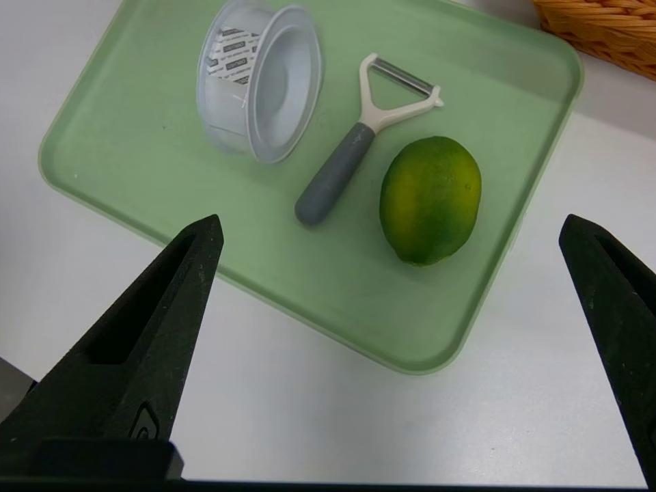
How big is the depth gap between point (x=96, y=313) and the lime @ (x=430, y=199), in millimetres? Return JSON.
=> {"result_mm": 103}
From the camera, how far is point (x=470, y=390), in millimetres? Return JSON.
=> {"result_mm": 297}
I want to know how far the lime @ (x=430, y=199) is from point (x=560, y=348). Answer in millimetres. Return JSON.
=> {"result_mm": 140}
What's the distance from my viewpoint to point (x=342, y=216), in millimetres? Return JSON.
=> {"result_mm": 335}
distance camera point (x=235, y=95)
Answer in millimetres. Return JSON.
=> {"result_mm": 268}
